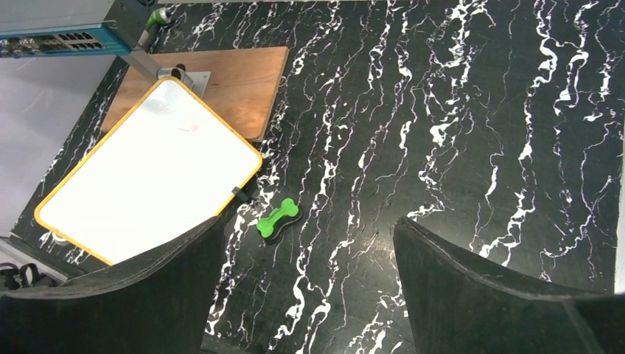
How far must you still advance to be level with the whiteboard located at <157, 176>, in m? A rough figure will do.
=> 0.26 m.
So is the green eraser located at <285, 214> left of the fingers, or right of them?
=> Left.
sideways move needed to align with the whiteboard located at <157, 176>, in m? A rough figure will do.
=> 0.24 m to the left.
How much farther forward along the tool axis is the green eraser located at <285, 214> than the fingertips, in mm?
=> 209 mm.
